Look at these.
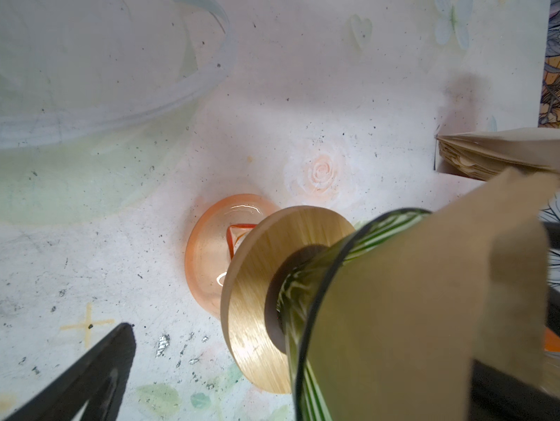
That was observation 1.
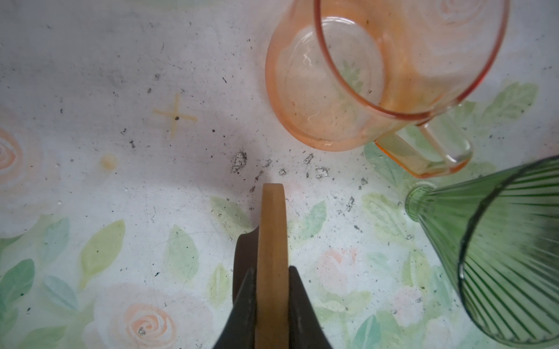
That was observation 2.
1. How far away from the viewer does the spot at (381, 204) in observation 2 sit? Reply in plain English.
The depth is 17.2 centimetres.
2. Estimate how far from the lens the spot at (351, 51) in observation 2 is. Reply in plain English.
That's 15.5 centimetres.
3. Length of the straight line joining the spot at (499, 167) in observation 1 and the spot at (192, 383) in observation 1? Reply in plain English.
Roughly 44.0 centimetres.
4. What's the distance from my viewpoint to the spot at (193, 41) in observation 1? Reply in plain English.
Around 18.2 centimetres.
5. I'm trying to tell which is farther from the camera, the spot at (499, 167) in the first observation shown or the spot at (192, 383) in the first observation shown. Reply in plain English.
The spot at (499, 167) in the first observation shown is deeper.
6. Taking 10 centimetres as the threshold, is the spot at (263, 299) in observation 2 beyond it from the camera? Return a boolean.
false
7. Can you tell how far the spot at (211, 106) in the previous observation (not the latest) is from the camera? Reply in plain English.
Depth: 19.5 centimetres.
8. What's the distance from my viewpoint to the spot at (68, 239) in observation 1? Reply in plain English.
15.1 centimetres or so.
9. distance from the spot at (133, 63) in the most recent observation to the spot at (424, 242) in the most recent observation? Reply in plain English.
Approximately 28.2 centimetres.
